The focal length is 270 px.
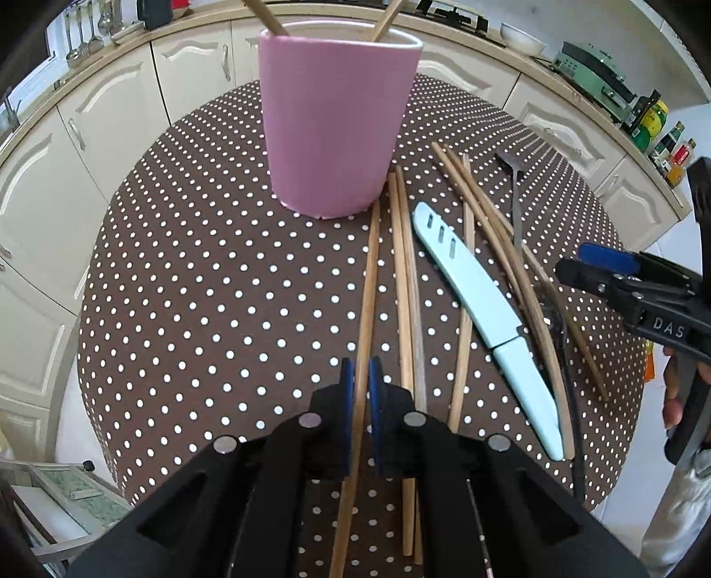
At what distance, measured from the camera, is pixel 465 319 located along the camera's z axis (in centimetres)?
14.8

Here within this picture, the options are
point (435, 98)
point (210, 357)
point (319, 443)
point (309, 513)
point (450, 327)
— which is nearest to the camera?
point (319, 443)

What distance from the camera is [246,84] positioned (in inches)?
9.76

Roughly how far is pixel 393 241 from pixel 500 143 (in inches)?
8.80

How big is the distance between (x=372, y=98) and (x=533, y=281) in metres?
0.163

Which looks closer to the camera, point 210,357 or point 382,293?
point 210,357

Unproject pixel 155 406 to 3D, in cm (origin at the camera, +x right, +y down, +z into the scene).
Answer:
(-10.5, 5.7, 10.5)

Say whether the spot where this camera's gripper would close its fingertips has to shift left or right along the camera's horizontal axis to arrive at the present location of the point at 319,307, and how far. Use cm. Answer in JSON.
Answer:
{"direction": "left", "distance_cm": 2.0}

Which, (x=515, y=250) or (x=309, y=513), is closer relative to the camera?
(x=309, y=513)

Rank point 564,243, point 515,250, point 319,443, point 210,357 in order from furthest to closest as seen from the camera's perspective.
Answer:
point 564,243 → point 515,250 → point 210,357 → point 319,443

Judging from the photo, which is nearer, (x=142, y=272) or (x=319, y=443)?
(x=319, y=443)

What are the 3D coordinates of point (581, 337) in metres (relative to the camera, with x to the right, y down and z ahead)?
(0.166, 0.030, 0.152)

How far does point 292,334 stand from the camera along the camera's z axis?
0.134 m

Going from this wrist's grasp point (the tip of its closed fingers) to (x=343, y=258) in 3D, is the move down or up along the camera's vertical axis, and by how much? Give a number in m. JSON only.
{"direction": "up", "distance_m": 0.057}

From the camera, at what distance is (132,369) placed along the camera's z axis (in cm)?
10.9

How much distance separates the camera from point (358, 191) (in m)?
0.154

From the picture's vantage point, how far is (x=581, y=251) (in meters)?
0.171

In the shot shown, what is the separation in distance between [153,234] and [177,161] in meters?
0.082

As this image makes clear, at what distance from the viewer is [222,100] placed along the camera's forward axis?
224 millimetres

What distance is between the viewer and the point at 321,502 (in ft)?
0.330

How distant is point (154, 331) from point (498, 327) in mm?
194

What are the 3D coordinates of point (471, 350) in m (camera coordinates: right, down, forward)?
(0.064, 0.030, 0.143)

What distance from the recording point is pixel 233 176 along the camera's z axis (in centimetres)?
17.3

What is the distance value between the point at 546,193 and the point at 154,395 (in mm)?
368

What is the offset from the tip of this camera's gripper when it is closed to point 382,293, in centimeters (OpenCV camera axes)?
(1.4, -3.7, 2.0)

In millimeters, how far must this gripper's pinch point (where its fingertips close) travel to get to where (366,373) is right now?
5

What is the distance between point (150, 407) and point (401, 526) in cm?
14.1
